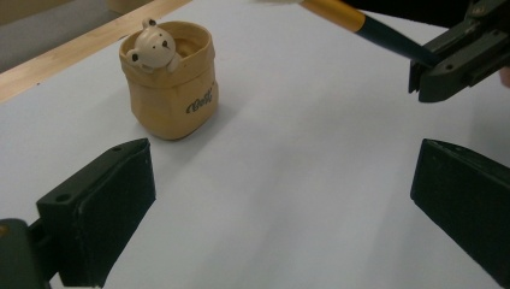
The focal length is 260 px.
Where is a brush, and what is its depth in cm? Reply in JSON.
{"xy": [383, 31], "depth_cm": 10.3}
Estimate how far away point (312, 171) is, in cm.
22.8
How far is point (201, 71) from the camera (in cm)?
21.9
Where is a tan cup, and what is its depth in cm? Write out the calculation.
Pixel: (175, 98)
Opposite edges: (130, 89), (213, 71)
Size in the image = sqrt((213 - 130)^2 + (89 - 71)^2) = 85 px
Physical size: about 7.2 cm
Depth = focal length * physical size / size in the image = 260 * 7.2 / 85 = 22.0 cm
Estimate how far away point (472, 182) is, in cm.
6.9
